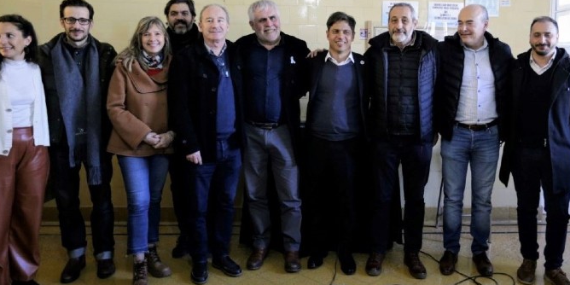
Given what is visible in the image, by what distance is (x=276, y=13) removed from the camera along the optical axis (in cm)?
290

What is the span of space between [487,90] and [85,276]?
280cm

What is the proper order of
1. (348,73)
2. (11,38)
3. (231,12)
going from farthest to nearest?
(231,12) > (348,73) > (11,38)

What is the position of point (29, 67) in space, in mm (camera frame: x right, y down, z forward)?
(-1409, -412, 2602)

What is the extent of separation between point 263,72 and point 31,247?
1668 mm

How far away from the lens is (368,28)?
4.02 m

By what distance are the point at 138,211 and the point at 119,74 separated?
81 centimetres

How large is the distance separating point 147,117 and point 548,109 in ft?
7.73

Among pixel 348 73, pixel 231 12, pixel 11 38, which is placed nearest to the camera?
pixel 11 38

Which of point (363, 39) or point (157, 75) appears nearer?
point (157, 75)

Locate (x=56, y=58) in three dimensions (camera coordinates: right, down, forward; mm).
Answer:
(-1316, -485, 2721)

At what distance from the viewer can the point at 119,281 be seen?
2.98m

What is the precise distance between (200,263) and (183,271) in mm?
271

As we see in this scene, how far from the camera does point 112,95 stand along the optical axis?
2.73 meters

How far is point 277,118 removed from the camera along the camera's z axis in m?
2.97

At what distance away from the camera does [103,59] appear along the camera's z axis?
9.39 feet

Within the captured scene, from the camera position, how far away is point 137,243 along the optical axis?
284 centimetres

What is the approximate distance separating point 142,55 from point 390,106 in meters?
1.53

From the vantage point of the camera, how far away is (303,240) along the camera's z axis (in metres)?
3.32

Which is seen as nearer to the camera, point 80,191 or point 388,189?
point 388,189

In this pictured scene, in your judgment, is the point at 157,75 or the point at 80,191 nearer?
the point at 157,75

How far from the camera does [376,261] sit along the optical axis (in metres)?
3.10

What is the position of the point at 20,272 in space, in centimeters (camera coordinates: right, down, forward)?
(-147, 72, 264)
